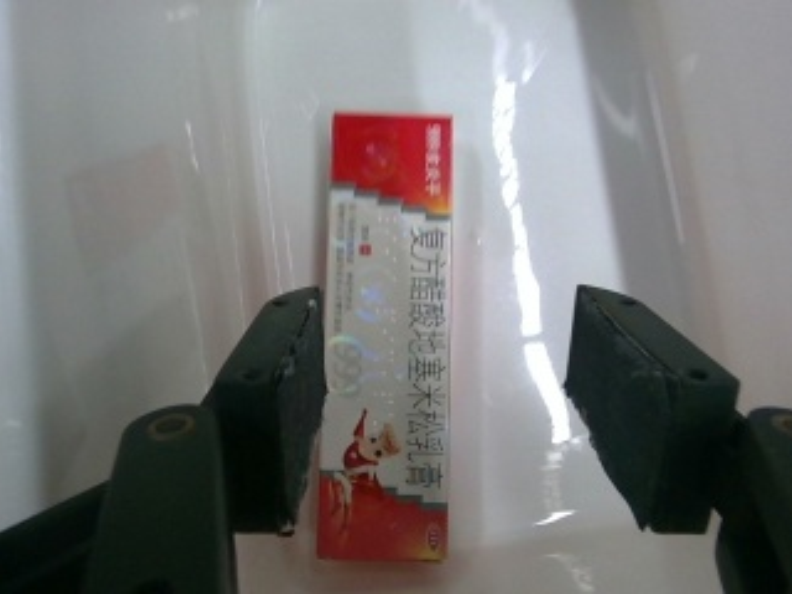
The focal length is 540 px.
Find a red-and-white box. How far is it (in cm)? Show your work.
Pixel: (382, 439)
Endpoints: (381, 557), (389, 116)
Span in pixels = sqrt((389 - 381)**2 + (557 - 116)**2) = 441 px
Physical span ~ 13.8 cm
Distance = focal length * physical span / span in pixels = 540 * 13.8 / 441 = 16.9 cm
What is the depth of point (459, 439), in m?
0.192
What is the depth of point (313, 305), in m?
0.096
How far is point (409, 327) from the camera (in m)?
0.169
